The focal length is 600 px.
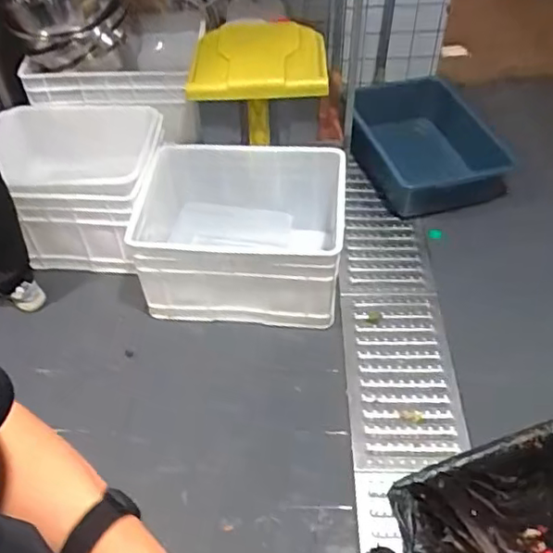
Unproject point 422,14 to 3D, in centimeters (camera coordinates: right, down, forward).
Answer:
(55.1, -98.8, 237.7)

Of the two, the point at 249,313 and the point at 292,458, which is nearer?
the point at 292,458

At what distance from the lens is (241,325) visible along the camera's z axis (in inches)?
72.72

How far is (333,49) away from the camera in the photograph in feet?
8.80

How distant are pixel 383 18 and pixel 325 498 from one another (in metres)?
1.92

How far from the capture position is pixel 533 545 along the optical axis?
113.0 centimetres

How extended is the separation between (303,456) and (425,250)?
861 millimetres

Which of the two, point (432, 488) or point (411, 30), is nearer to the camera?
point (432, 488)

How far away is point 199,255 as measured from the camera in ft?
5.33

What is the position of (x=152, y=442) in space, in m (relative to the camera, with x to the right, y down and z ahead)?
(-0.342, 0.459, 1.613)

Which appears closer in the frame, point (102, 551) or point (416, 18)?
point (102, 551)

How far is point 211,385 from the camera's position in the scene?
1737 millimetres

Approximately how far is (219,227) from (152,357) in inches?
19.40

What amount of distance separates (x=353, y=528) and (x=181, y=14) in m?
2.09

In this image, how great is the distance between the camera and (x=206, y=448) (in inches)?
62.90

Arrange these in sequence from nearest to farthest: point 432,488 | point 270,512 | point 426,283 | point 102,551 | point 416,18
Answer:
point 102,551, point 432,488, point 270,512, point 426,283, point 416,18

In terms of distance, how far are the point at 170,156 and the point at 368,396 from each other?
99.3 centimetres

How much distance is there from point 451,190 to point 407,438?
3.136 feet

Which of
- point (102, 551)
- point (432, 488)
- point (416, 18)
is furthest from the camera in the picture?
point (416, 18)

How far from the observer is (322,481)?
1.50m

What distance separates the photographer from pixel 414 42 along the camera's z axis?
2613 millimetres

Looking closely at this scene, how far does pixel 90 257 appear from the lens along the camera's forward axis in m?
2.00

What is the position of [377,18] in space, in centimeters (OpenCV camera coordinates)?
(40.8, -104.6, 254.8)
